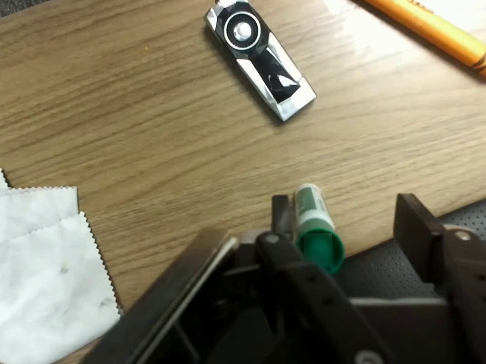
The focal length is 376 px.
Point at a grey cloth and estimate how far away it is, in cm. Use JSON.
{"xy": [29, 272], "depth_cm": 26.6}
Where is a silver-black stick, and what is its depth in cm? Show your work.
Pixel: (260, 57)
Endpoints: (239, 68), (277, 39)
Size in the image = √((277 - 239)² + (68 - 39)²) = 48 px
Actual size ≈ 2.9 cm
Depth = focal length · actual size / size in the image = 376 · 2.9 / 48 = 22.7 cm
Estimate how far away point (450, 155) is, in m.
0.244
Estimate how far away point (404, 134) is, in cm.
24.4
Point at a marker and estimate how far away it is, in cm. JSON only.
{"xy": [312, 208], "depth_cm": 18.8}
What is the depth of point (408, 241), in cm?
15.3
